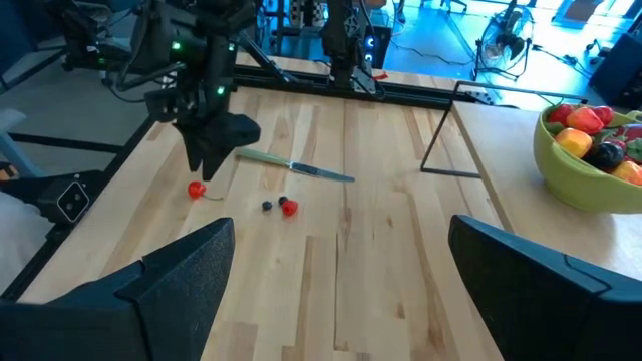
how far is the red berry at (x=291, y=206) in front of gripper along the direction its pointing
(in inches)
Around 13.8in forward.

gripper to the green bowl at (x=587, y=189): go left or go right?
Confirmed: right.

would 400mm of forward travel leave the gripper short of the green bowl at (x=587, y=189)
No.

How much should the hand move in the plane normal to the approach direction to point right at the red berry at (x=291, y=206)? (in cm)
Move 5.3cm to the left and 15.3cm down.

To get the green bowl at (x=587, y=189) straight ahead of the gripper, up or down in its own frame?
It's down.

